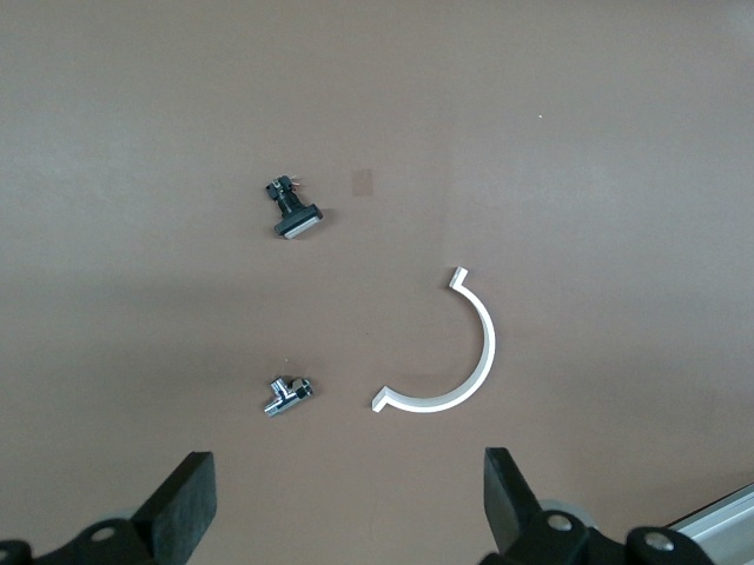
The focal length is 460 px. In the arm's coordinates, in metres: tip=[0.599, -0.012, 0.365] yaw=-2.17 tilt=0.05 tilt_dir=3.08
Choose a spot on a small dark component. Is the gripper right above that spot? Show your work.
Small dark component: at (299, 217)
Where the gripper would land: (363, 299)
Error right in the picture ≈ -0.066 m
Error up in the picture ≈ 0.095 m
Picture right, in the arm's axes = (cos(yaw), sin(yaw)) = (cos(-2.17), sin(-2.17)) = (-0.564, -0.826)
Picture up, in the arm's axes = (-sin(yaw), cos(yaw)) = (0.826, -0.564)
Move = error right · picture right + error up · picture up = -0.066 · (-0.564, -0.826) + 0.095 · (0.826, -0.564) = (0.116, 0.001) m
Goal = tip + move = (0.599, -0.012) + (0.116, 0.001) = (0.715, -0.011) m
Distance to move = √(0.116² + 0.001²) = 0.116 m
Lined up (within 0.02 m)? 0.116 ≥ 0.02, so no
